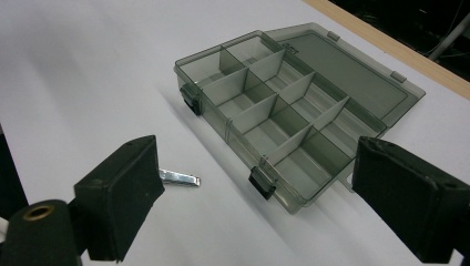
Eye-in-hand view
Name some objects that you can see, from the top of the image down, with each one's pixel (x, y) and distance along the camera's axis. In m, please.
clear plastic compartment box: [295, 103], 0.302 m
silver metal tool: [166, 176], 0.222 m

